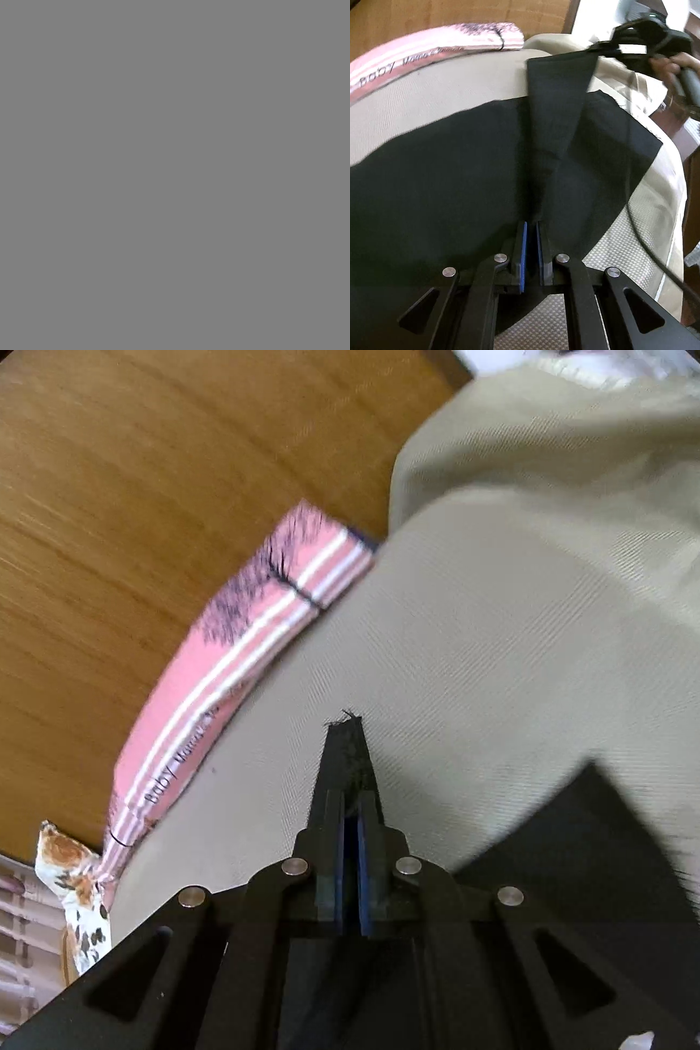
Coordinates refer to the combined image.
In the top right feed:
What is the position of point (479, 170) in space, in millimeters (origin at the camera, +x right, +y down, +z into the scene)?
(-43, -5, 155)

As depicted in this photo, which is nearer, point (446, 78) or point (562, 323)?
point (562, 323)

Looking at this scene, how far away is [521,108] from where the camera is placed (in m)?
0.220

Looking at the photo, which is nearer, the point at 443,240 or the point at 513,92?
the point at 443,240

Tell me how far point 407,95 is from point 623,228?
0.383 metres

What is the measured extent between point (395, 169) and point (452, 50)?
358 millimetres

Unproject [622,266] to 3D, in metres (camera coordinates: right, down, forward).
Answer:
(0.093, 0.087, 0.121)

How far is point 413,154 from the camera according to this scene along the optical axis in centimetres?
15.2

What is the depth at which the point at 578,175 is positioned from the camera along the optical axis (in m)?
0.171

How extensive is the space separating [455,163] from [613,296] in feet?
0.531

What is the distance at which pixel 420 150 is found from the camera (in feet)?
0.514

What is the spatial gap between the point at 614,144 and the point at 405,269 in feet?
0.935

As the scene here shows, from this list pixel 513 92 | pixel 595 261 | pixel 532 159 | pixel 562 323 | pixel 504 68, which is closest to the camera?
pixel 562 323

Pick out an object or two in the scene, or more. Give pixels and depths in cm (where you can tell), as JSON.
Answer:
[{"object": "cable", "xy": [637, 232]}, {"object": "pink striped pillow", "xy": [421, 56]}, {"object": "beige mattress", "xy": [448, 89], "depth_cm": 24.0}]

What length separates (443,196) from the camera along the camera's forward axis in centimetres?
13.3

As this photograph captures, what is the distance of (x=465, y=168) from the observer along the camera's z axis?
0.504 feet

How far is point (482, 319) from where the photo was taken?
0.038m

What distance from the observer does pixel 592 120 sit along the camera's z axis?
239 mm
